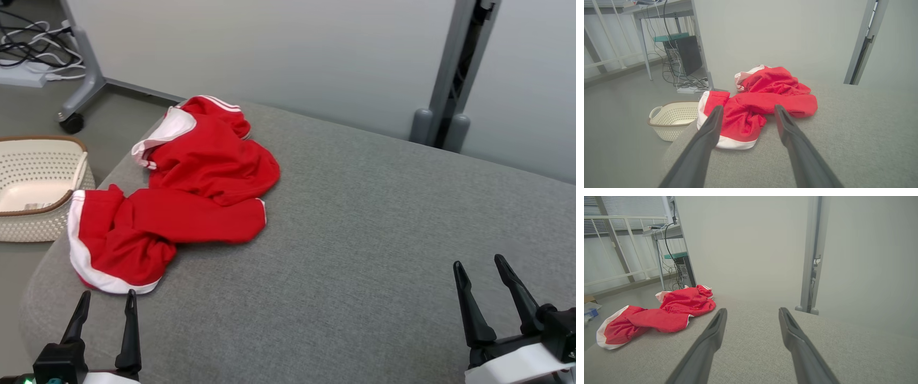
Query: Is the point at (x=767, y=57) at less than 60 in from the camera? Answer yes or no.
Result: yes
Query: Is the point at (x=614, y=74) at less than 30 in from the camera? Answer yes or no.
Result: no
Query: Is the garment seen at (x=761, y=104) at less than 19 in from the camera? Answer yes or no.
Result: yes
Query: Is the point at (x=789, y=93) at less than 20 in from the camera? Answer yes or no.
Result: yes
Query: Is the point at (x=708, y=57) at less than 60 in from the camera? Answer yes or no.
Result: yes
